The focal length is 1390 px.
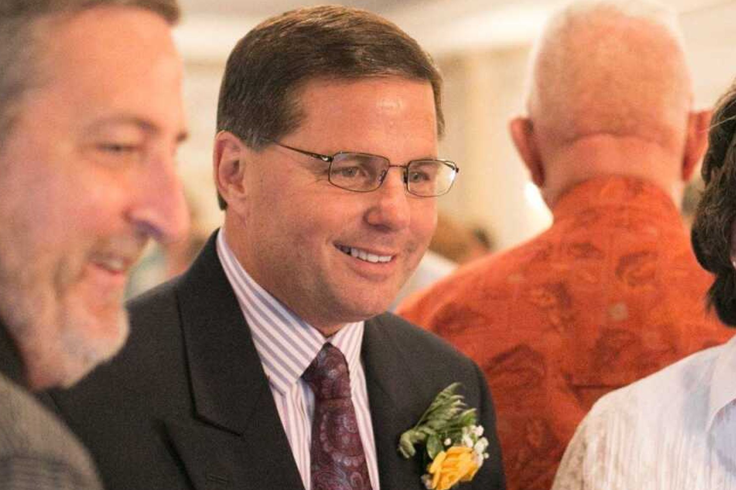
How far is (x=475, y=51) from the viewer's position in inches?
498

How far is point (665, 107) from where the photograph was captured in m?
2.52

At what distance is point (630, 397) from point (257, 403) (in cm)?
57

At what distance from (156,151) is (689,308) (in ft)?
4.74

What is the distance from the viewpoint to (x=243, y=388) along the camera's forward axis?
186 cm

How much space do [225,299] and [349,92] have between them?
331 mm

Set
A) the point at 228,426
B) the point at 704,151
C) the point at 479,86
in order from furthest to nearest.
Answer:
the point at 479,86 → the point at 704,151 → the point at 228,426

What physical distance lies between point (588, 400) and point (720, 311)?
0.31 metres

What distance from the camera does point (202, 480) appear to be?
5.84 ft

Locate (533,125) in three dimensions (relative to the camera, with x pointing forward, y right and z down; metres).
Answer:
(2.64, 0.31, -0.23)

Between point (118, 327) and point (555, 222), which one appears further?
point (555, 222)

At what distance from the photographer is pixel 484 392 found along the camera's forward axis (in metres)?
2.17

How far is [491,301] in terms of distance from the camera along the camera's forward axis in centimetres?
247

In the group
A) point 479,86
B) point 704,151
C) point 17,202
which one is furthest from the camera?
point 479,86

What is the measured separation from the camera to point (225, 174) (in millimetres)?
2014

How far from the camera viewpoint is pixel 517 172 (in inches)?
499

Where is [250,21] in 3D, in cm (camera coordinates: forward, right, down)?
(1217, -100, -191)

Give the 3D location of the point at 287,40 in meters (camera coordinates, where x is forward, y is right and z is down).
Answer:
(1.94, -0.11, -0.28)

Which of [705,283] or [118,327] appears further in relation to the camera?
[705,283]

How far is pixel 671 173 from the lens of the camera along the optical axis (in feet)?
8.37

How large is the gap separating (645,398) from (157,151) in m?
1.07

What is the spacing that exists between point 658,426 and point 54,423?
1.16 m

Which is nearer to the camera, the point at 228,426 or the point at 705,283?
the point at 228,426
